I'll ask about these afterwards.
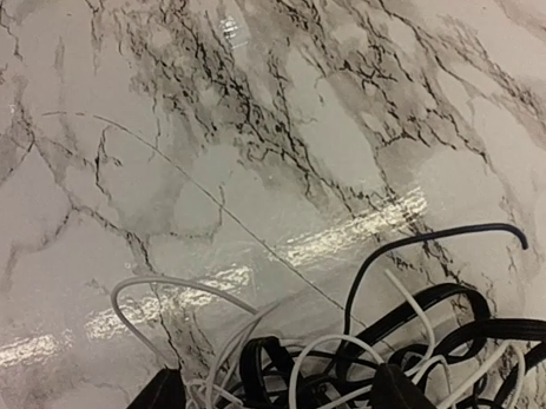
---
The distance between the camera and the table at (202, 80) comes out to 17.5 centimetres.
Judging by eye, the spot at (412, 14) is 18.4 centimetres from the camera.
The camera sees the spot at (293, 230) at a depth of 16.3 centimetres.
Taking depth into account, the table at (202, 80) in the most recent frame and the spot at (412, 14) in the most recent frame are 11.1 centimetres apart.
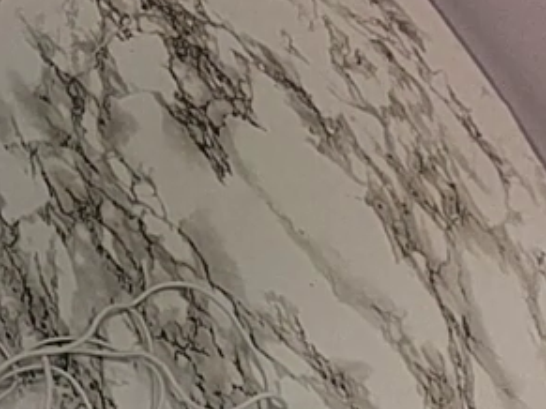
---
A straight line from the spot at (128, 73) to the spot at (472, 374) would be 28.0 centimetres long.
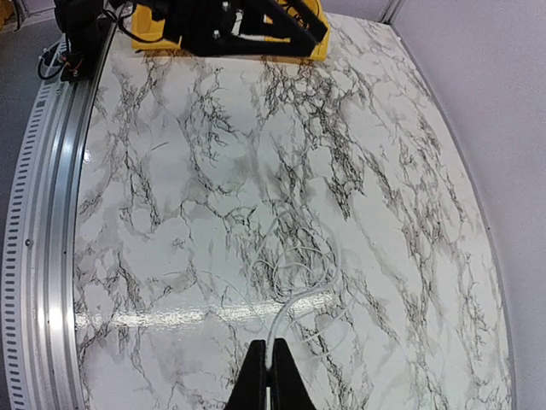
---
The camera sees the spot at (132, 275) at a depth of 33.4 centimetres.
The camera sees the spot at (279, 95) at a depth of 48.6 centimetres.
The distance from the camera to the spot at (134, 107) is 42.6 centimetres.
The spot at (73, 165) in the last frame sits 37.4 centimetres from the camera.
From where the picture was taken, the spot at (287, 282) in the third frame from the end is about 16.0 centimetres away.
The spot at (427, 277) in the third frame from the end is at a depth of 16.0 centimetres.
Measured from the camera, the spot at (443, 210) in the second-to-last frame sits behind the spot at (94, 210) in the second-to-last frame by 12.0 centimetres.
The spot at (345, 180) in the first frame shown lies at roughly 16.7 centimetres from the camera.
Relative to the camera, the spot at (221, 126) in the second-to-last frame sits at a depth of 39.9 centimetres.
